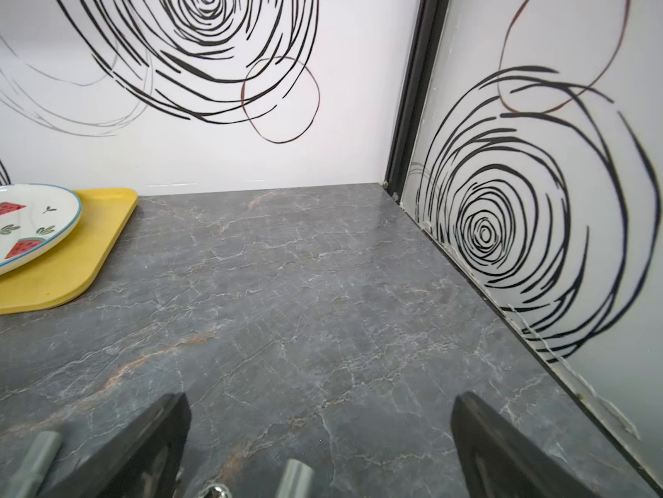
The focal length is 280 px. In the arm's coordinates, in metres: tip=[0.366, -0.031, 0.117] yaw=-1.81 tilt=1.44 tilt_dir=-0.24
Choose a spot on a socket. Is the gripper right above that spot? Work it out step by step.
Socket: at (293, 477)
Going straight down, the gripper lands: below the image
Offset right in the image ≈ -0.015 m
Offset up in the image ≈ 0.011 m
Image right, in the arm's axes = (cos(yaw), sin(yaw)) = (cos(-1.81), sin(-1.81)) = (-0.237, -0.972)
Image up, in the arm's axes = (-sin(yaw), cos(yaw)) = (0.972, -0.237)
Move = offset right · image right + offset up · image up = -0.015 · (-0.237, -0.972) + 0.011 · (0.972, -0.237) = (0.014, 0.012) m
Target = tip + move = (0.366, -0.031) + (0.014, 0.012) = (0.380, -0.019) m
Length of the move = √(0.014² + 0.012²) = 0.018 m
Lined up (within 0.02 m)? 0.018 < 0.02, so yes
